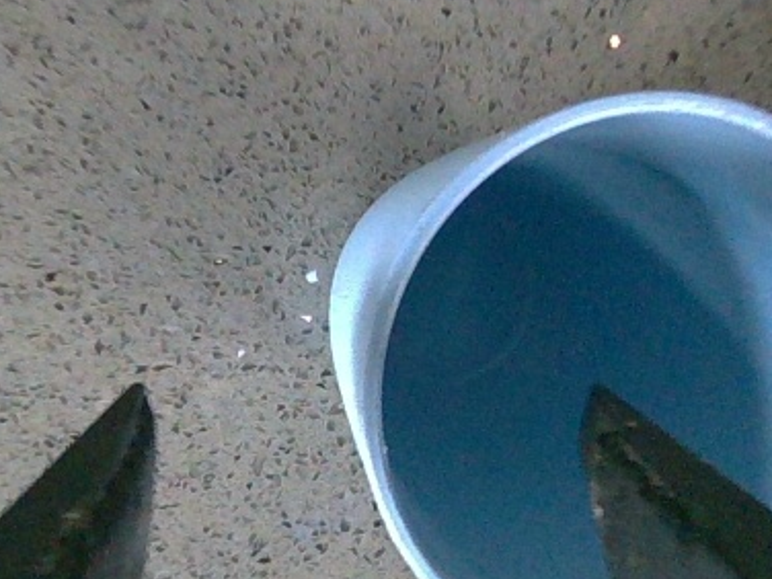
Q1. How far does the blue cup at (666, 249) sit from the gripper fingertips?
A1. Approx. 3.1 in.

